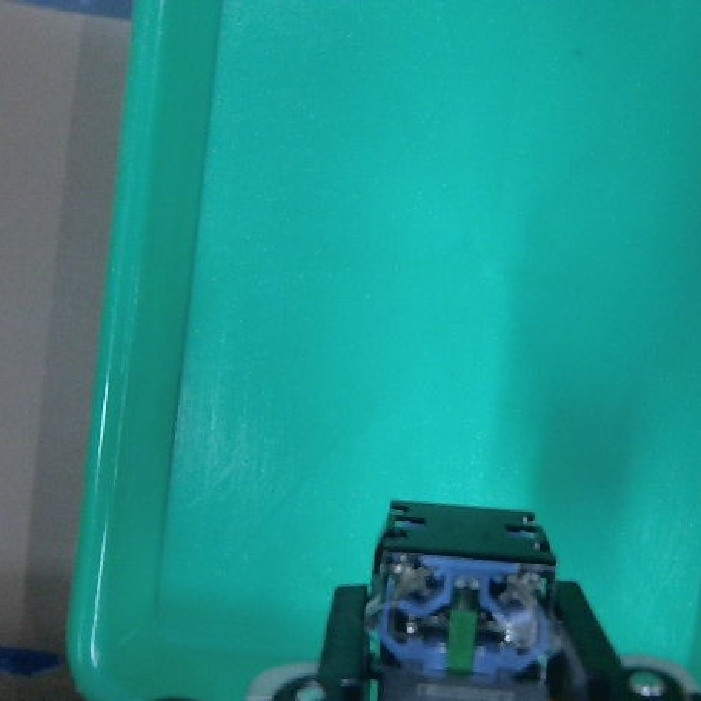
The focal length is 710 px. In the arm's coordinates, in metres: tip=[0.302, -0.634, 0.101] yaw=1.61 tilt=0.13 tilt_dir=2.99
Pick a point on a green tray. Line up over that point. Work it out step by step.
Green tray: at (538, 257)
Where the gripper would land: (455, 626)
Error right in the picture ≈ 0.042 m
Error up in the picture ≈ 0.099 m
Picture right, in the arm's axes = (cos(yaw), sin(yaw)) = (cos(1.61), sin(1.61)) = (-0.039, 0.999)
Picture up, in the arm's axes = (-sin(yaw), cos(yaw)) = (-0.999, -0.039)
Move = error right × picture right + error up × picture up = 0.042 × (-0.039, 0.999) + 0.099 × (-0.999, -0.039) = (-0.101, 0.038) m
Target = tip + move = (0.302, -0.634) + (-0.101, 0.038) = (0.201, -0.596) m
Distance to move = √((-0.101)² + 0.038²) = 0.108 m
Already lined up (within 0.02 m)? 0.108 ≥ 0.02, so no
